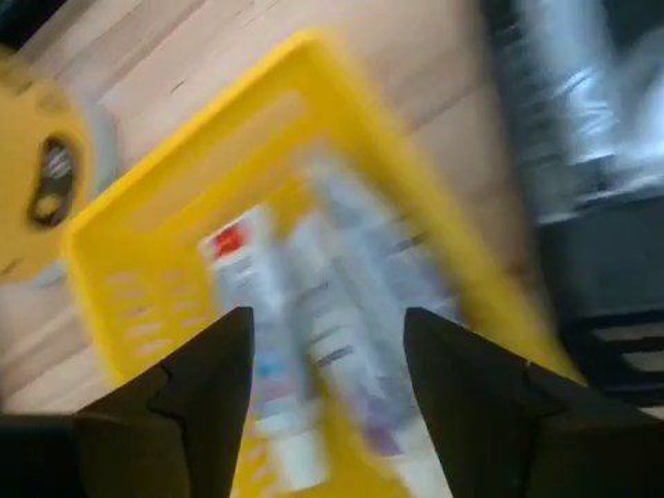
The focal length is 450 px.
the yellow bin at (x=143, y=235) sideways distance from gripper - Left 65 mm
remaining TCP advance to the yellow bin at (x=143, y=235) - 61 mm
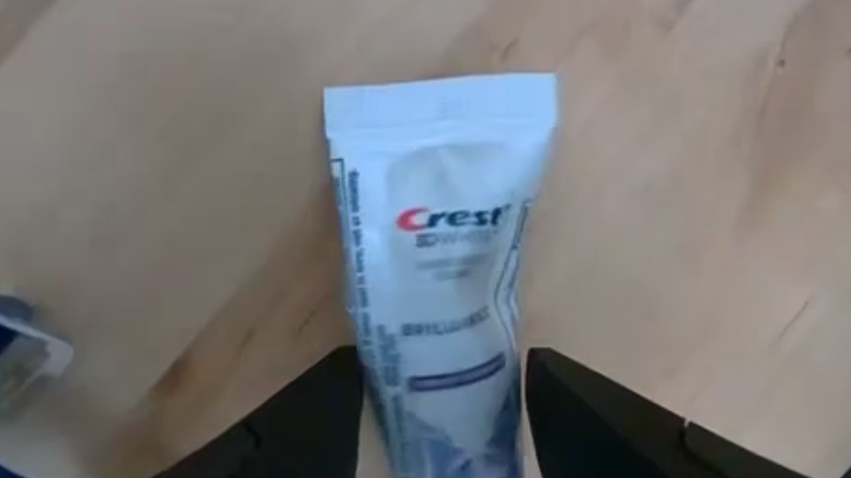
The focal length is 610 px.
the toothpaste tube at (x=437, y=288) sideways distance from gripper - Left 3 mm
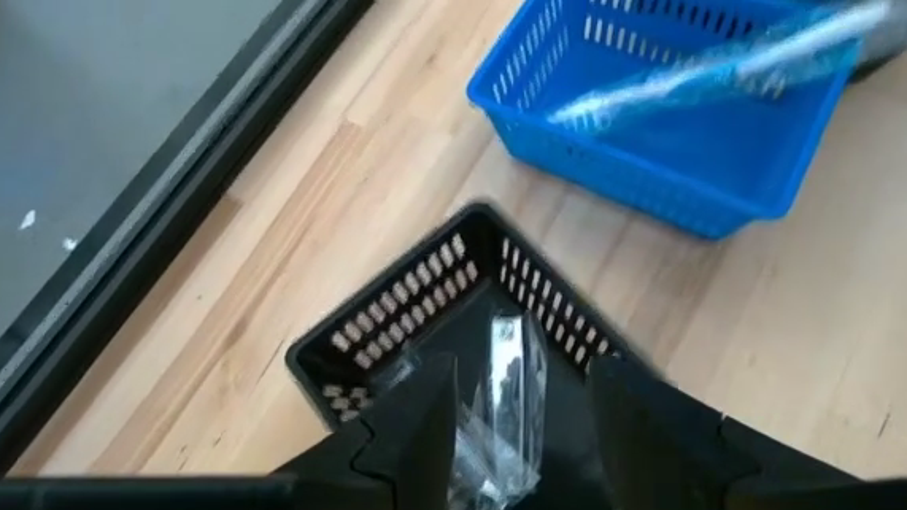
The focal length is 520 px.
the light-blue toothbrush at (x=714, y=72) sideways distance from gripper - Right 101 mm
